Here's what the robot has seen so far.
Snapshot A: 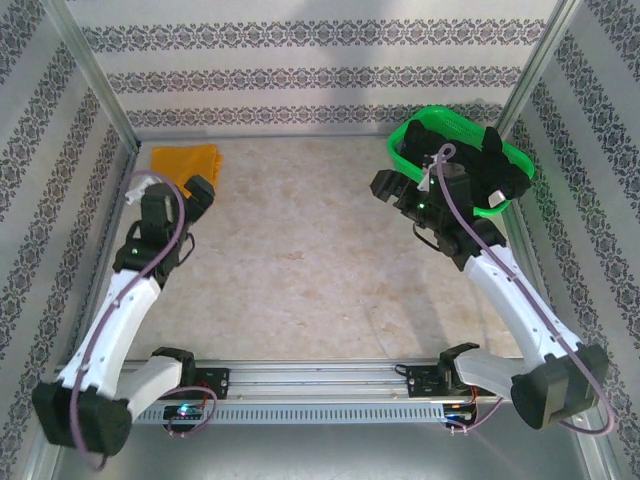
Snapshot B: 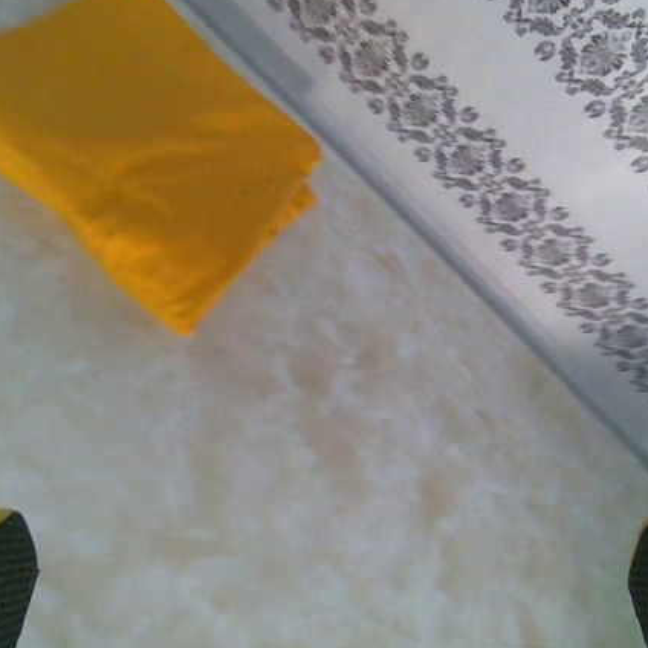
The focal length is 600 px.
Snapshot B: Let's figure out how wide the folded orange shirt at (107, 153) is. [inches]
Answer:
~7.9 inches.
